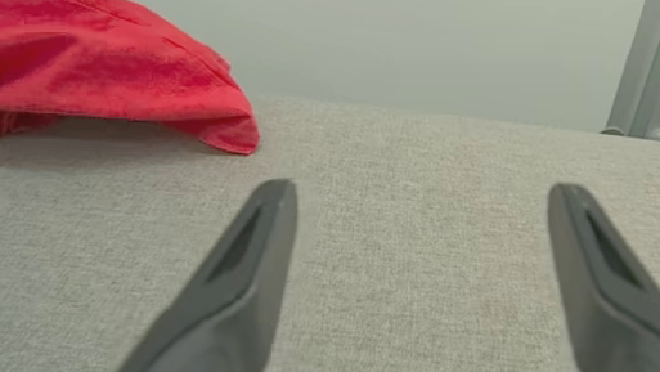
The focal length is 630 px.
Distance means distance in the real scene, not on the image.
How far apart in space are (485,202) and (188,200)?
160 mm

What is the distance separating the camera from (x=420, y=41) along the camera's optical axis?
0.723 m

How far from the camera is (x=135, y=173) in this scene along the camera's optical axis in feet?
1.165

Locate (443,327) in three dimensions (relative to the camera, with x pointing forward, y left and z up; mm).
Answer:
(264, -48, -60)

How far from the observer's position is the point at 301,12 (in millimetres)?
726

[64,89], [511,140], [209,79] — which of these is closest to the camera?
[64,89]

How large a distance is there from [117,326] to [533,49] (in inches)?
23.28

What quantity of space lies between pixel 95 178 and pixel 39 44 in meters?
0.074

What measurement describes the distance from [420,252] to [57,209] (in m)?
0.180

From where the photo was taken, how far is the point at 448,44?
0.720 metres

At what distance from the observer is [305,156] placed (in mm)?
379

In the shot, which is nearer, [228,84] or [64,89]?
[64,89]

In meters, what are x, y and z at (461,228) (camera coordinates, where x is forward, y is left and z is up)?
(0.322, -0.068, -0.022)

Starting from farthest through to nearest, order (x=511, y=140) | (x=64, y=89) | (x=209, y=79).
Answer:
(x=511, y=140) > (x=209, y=79) > (x=64, y=89)

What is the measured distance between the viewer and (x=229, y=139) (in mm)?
372

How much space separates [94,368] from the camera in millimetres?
243

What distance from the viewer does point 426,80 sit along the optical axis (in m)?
0.748

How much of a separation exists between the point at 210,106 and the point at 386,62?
1.387 feet

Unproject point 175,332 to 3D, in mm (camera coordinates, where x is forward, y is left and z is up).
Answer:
(76, 18, -17)

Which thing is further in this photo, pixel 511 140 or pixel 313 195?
pixel 511 140

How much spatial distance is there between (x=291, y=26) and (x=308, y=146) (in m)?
0.383

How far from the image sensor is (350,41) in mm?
736

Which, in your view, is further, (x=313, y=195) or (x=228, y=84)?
(x=228, y=84)
